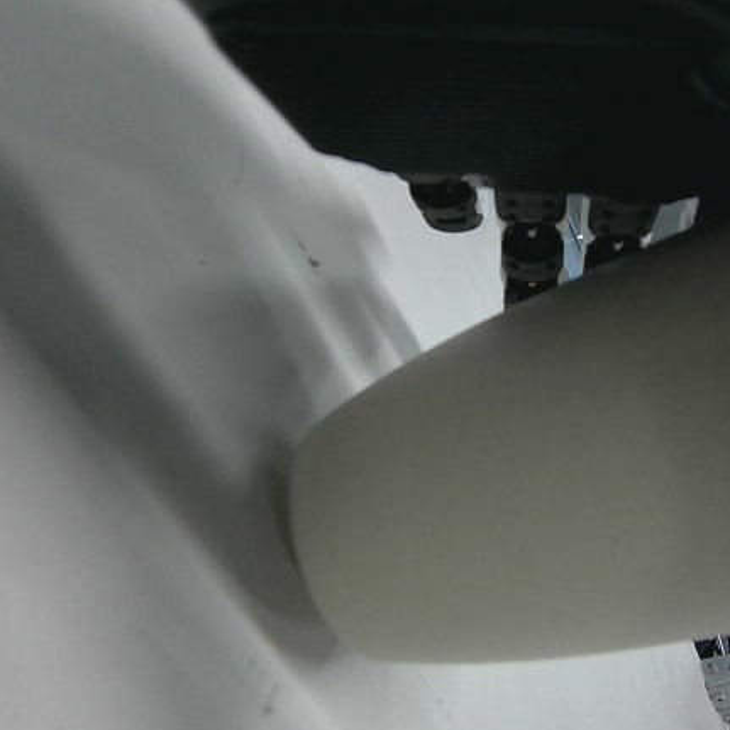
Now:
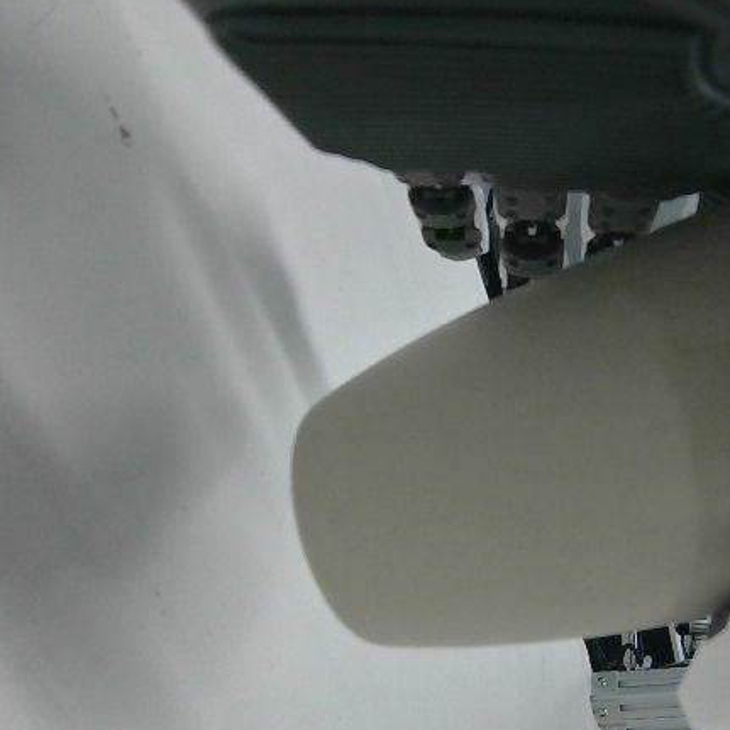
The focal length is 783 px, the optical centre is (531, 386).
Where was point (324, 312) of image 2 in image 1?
hidden
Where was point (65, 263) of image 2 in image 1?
[306, 397]
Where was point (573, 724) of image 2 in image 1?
[700, 714]
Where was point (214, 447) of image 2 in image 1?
hidden
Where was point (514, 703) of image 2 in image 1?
[660, 709]
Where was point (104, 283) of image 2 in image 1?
hidden
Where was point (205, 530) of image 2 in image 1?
hidden
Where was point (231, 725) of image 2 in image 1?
out of view
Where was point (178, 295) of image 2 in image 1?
hidden
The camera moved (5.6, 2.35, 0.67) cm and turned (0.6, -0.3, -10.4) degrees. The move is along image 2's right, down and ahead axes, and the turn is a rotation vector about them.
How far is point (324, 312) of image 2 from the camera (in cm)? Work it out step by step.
In image 1: hidden, so can't triangulate
Depth by eye ≈ 30.7 cm
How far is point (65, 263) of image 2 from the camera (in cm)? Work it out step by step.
In image 1: (306, 397)
Lens distortion: small
Corrected for the turn = (306, 397) rotated by (-0.6, 0.3, 10.4) degrees = (311, 365)
Parallax in x = 311 − 65 = 246 px
Pixels from centre = 311 − 531 = -220 px
Depth = (focal length × move right − pixels from centre × move ahead) / parallax = (783 × 5.6 − (-220) × 0.67) / 246 = (4384.8 − (-147.4)) / 246 = 4532.2 / 246 = 18.4 cm
